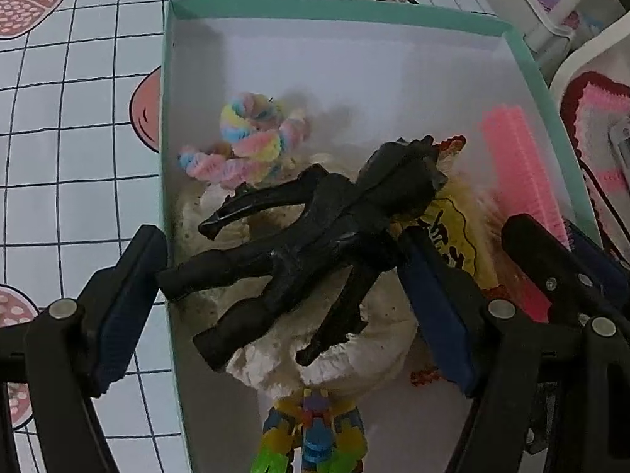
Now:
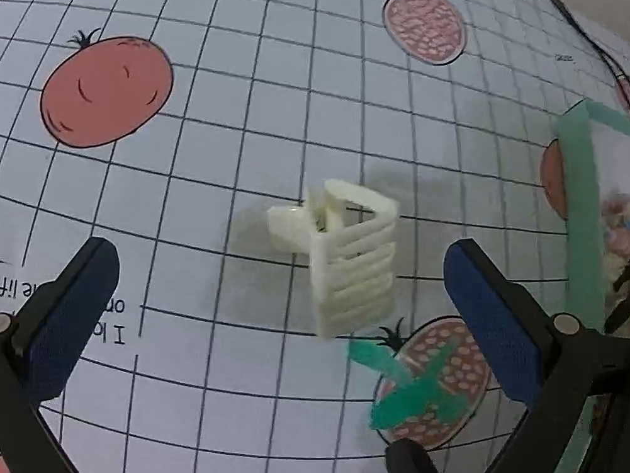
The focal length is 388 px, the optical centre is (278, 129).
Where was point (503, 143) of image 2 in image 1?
[72, 89]
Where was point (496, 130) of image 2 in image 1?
[66, 78]
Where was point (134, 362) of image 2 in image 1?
out of view
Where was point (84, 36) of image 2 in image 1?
out of view
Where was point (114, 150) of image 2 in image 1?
out of view
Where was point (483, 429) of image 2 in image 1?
hidden
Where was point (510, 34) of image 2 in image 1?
out of view
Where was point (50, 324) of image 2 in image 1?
on the gripper
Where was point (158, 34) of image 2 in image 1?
out of view
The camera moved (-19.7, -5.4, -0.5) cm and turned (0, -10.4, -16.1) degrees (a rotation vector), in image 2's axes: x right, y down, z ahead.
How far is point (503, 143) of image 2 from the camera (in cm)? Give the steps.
In image 1: (72, 89)
Lens distortion: too large to triangulate
Depth ~ 20.3 cm
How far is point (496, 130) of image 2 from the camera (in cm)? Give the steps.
In image 1: (66, 78)
Lens distortion: too large to triangulate
Depth ~ 20.6 cm
